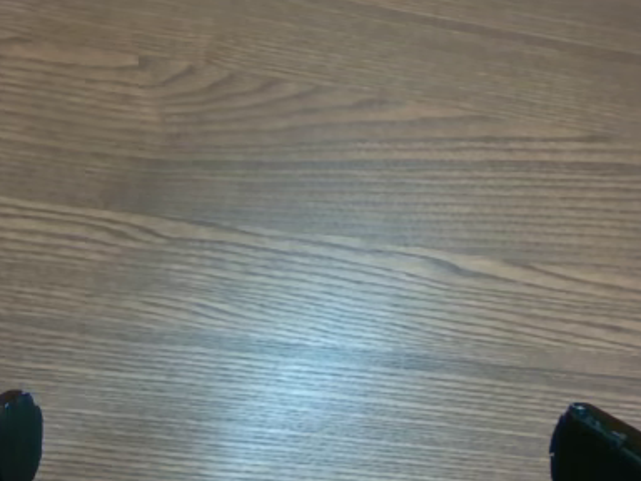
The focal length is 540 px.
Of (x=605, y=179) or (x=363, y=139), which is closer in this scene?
(x=363, y=139)

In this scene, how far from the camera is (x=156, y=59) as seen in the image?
0.383m

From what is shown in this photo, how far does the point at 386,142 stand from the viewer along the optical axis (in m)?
0.399

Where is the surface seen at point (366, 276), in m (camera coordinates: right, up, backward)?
(0.030, -0.023, -0.357)

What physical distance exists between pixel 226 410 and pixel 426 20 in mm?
346

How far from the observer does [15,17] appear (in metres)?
0.370

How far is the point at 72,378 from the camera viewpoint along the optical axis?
296mm

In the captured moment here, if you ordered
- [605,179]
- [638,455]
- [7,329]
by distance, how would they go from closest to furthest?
[638,455] < [7,329] < [605,179]

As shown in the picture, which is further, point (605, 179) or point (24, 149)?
point (605, 179)

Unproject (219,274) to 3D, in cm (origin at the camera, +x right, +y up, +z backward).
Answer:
(-6.3, -2.1, -33.6)

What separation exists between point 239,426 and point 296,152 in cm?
18.4

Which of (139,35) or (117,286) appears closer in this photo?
(117,286)

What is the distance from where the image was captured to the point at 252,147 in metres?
0.373

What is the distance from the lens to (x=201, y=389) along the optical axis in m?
0.309

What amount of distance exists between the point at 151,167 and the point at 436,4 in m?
0.283

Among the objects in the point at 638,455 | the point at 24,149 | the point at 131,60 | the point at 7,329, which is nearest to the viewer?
the point at 638,455

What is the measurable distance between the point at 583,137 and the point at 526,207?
9.2cm

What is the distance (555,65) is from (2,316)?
0.456 m

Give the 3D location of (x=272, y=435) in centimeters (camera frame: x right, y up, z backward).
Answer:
(-2.7, -11.0, -30.9)

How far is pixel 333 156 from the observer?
1.262ft

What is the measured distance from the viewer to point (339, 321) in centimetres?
34.2

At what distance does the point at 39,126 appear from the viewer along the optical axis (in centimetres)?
34.5

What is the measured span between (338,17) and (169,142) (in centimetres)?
17.8
